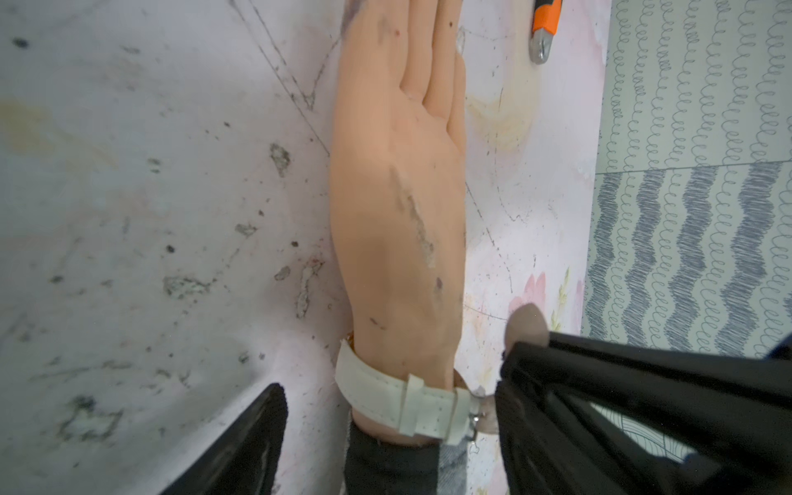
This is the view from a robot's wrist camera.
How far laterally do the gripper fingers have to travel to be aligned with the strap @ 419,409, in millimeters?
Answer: 10 millimeters to the right
